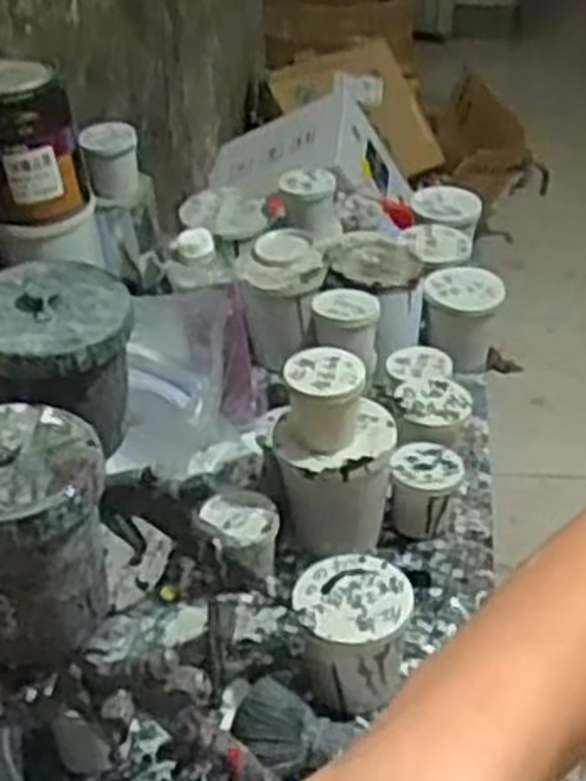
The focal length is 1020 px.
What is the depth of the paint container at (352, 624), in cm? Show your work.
Endpoints: (352, 553), (352, 715)
Physical size: about 13.0 cm
Apparent size = 715 - 553 = 162 px
Depth = focal length * physical size / apparent size = 1020 * 13.0 / 162 = 81.9 cm
